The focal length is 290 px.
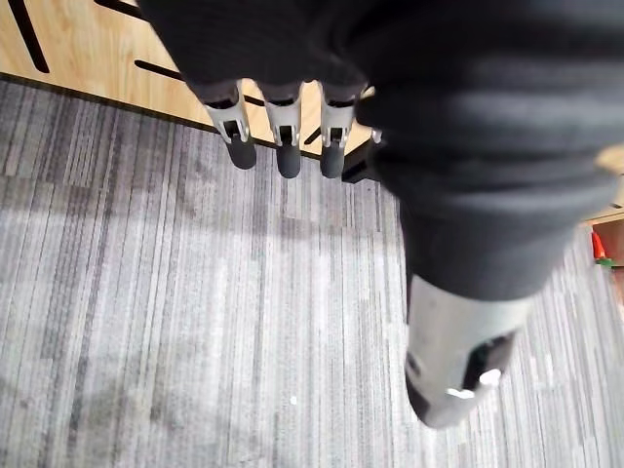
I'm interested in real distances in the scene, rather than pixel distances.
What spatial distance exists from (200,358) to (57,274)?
11.83 inches

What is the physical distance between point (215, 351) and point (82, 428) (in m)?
0.24

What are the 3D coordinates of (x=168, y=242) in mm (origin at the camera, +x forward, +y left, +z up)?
(626, 322, 2)

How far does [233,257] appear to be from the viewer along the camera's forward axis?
685 millimetres

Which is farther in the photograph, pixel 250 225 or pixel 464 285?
pixel 250 225

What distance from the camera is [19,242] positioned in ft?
1.66

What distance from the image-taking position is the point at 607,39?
0.134 ft

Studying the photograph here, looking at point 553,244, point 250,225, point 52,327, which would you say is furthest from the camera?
point 250,225

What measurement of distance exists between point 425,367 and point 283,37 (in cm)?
9.5

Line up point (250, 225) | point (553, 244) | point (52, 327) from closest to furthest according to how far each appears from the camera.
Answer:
point (553, 244) < point (52, 327) < point (250, 225)

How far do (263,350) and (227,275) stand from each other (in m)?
0.19

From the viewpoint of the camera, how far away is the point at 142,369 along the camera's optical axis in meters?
0.56

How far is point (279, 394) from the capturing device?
0.68 metres

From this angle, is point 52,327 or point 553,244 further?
point 52,327

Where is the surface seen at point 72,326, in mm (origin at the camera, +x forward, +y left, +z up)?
(524, 440, -148)

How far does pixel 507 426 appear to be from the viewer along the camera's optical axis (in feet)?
3.16

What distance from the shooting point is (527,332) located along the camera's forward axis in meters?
1.09

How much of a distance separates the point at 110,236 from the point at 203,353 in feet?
0.98

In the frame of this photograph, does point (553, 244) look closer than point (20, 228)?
Yes

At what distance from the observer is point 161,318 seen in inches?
23.45

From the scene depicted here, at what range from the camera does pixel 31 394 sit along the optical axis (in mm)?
482

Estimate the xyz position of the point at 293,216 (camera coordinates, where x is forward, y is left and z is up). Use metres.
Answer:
(0.779, 0.070, 0.069)

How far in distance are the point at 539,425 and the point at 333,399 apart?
0.82m
